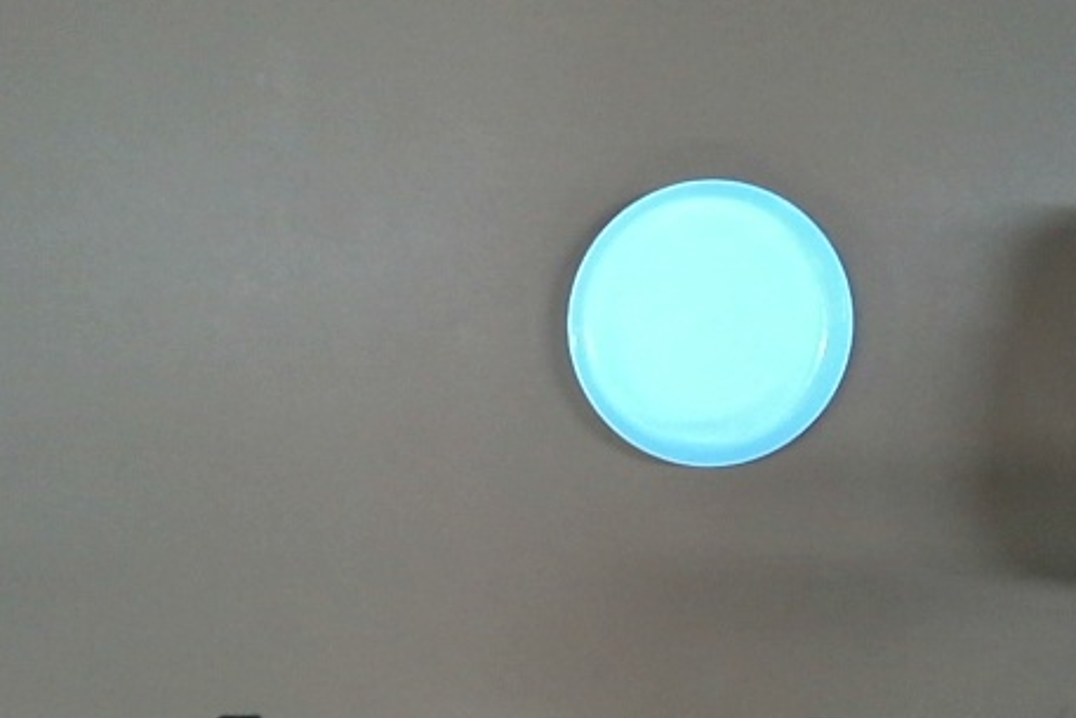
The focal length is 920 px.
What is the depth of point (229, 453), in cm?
61.6
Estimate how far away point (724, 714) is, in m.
0.640
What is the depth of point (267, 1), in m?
0.587
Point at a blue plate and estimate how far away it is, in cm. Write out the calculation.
Location: (712, 321)
Edge pixels: (568, 322), (853, 322)
Size in the image = 853 - 568 = 285 px
Actual size ≈ 18.7 cm
Distance = focal length × actual size / size in the image = 920 × 18.7 / 285 = 60.4 cm
